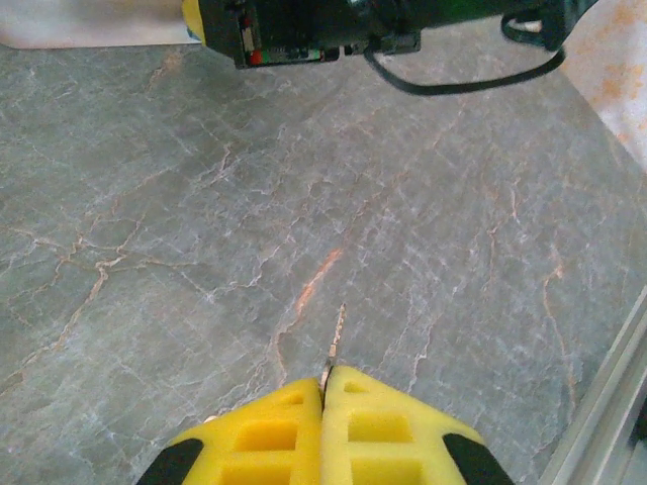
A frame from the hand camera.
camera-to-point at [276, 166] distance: 266 mm
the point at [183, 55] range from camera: 270 mm
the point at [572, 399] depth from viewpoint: 296 mm
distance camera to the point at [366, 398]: 74 mm
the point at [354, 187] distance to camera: 289 mm
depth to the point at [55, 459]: 155 mm
